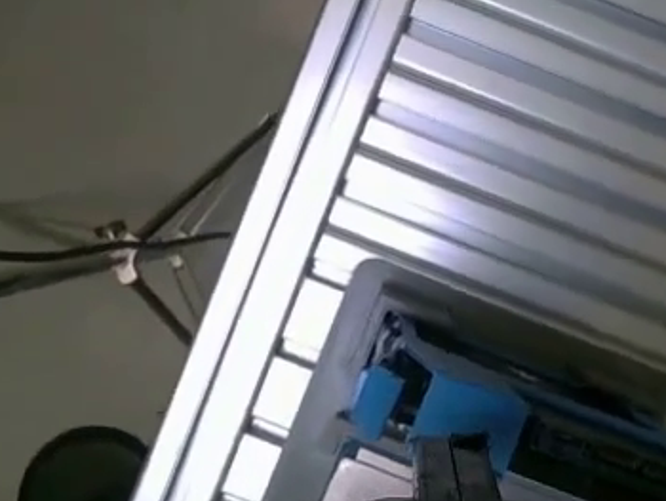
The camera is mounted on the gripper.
farther from camera (the surface at (552, 311) vs the surface at (23, 58)) = the surface at (23, 58)
farther from camera (the surface at (358, 336) vs the surface at (240, 63)) = the surface at (240, 63)
farther from camera (the surface at (276, 14) vs the surface at (579, 480)) = the surface at (276, 14)
the surface at (204, 465) depth = 36 cm
dist the surface at (276, 14) to the surface at (240, 63) = 10 cm
distance between the surface at (204, 465) and the surface at (358, 336) = 10 cm
